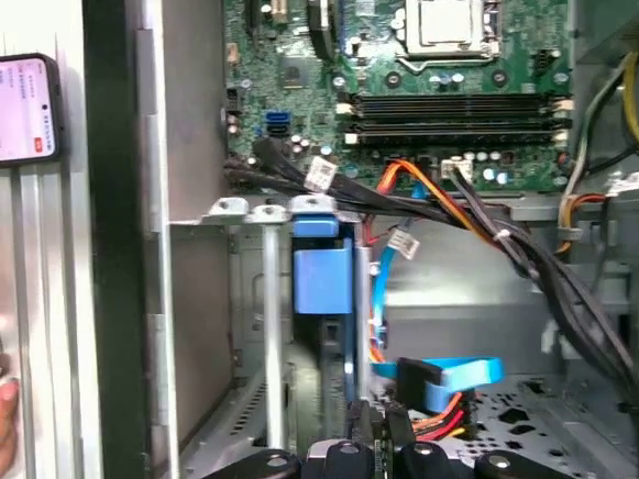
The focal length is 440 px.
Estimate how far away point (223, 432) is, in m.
0.232
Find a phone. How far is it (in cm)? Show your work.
Location: (30, 91)
Opposite edges: (31, 54), (31, 163)
Apparent span = 163 − 54 = 109 px
Real span ≈ 8.0 cm
Depth = focal length × real span ÷ apparent span = 440 × 8.0 ÷ 109 = 32.3 cm
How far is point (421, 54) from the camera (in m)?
0.304
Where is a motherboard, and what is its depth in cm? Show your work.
Location: (443, 75)
Opposite edges: (228, 86), (570, 86)
Apparent span = 570 − 228 = 342 px
Real span ≈ 24.3 cm
Depth = focal length × real span ÷ apparent span = 440 × 24.3 ÷ 342 = 31.3 cm
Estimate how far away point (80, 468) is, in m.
0.354
